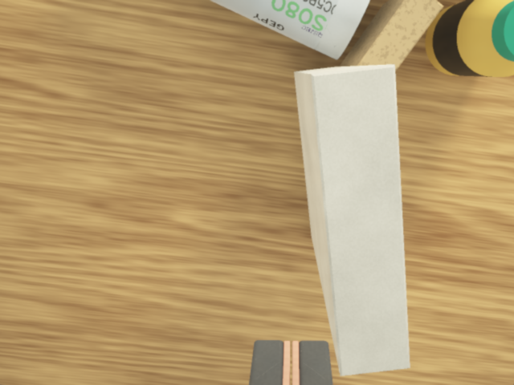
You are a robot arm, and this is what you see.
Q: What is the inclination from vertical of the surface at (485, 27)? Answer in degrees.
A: 28
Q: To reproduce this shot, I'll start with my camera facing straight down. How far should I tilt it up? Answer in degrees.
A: 15
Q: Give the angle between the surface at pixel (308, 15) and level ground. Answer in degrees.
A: 34
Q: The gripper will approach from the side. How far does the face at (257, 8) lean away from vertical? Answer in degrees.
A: 35
